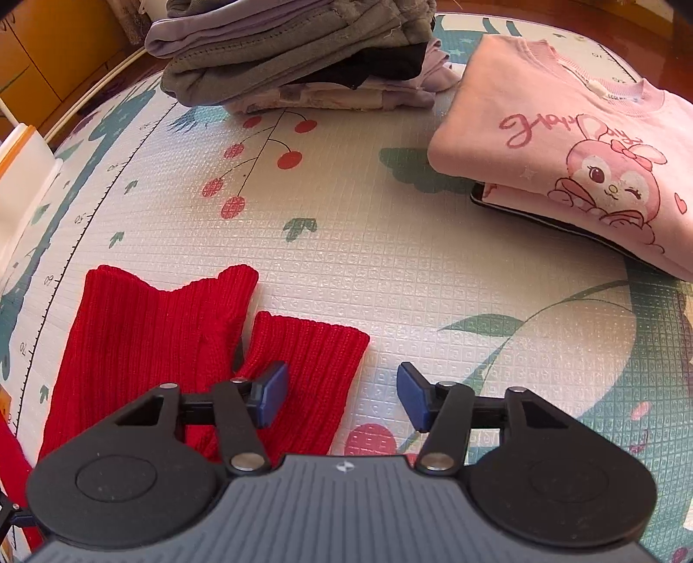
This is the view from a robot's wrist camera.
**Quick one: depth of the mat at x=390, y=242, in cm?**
approx. 20.3 centimetres

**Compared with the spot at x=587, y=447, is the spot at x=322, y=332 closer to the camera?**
no

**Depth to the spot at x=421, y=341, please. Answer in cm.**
approx. 16.9 centimetres

